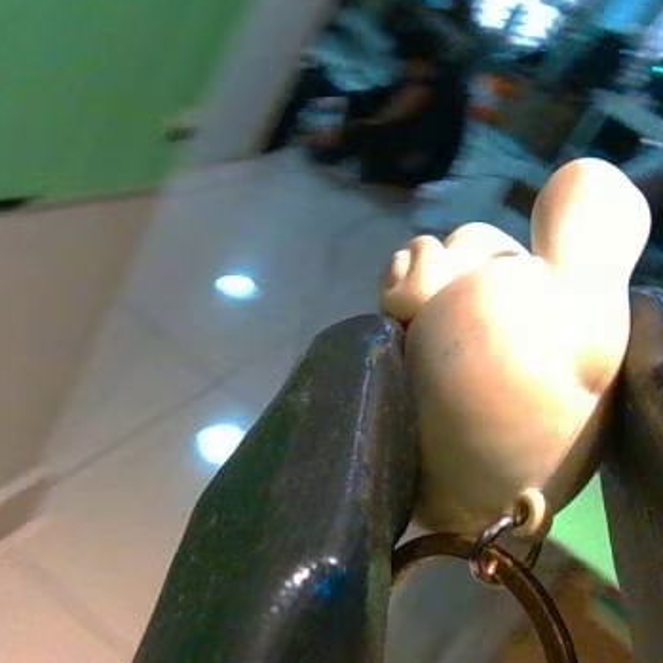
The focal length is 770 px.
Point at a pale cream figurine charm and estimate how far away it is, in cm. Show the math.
Position in the image: (521, 340)
Edges: (406, 368), (629, 328)
Size in the image = sqrt((629 - 406)^2 + (368 - 328)^2) = 227 px
Real size: about 2.5 cm
Depth = focal length * real size / size in the image = 770 * 2.5 / 227 = 8.5 cm
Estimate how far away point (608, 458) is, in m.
0.088
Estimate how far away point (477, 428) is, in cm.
8.1
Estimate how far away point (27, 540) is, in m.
0.931
